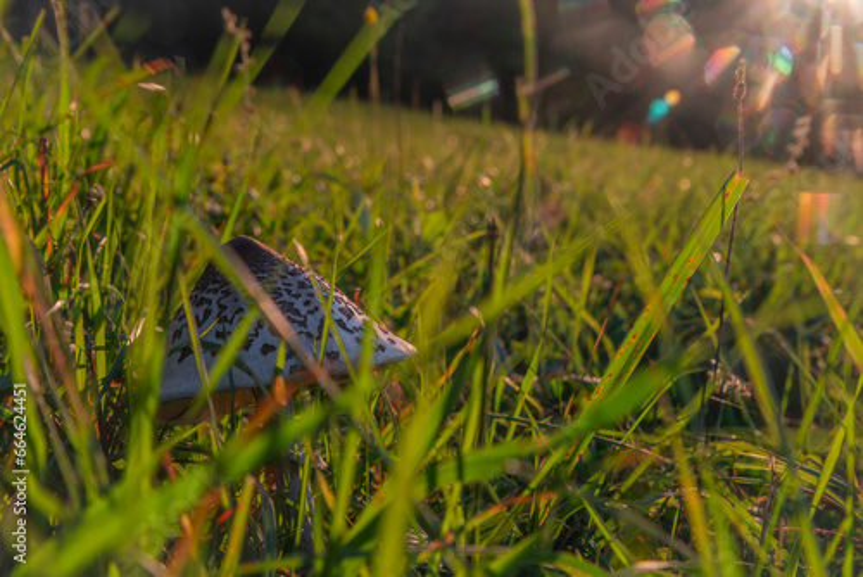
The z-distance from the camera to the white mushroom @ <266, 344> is 46.0 centimeters.
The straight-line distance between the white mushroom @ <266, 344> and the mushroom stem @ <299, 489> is 7.3 centimeters.
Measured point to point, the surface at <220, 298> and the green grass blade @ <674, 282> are 22.3 centimeters apart.
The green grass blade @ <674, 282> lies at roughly 38.5 centimeters from the camera.
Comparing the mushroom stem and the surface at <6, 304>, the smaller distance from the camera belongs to the surface at <6, 304>.
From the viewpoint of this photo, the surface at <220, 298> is 48.2 centimeters away.
